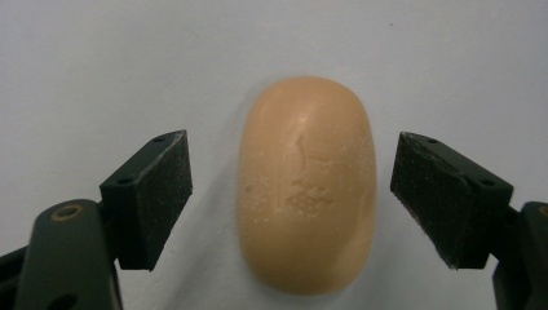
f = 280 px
the tan oval soap bar width:
0.05 m
object length the tan oval soap bar:
0.09 m
